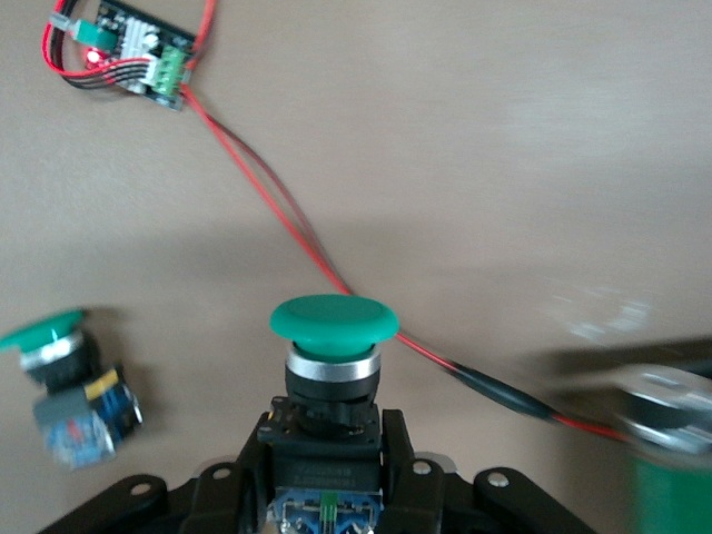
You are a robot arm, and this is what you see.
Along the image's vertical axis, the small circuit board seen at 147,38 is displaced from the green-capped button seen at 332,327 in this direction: up.
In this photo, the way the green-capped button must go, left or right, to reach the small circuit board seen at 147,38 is left.
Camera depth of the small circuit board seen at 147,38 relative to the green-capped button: farther.
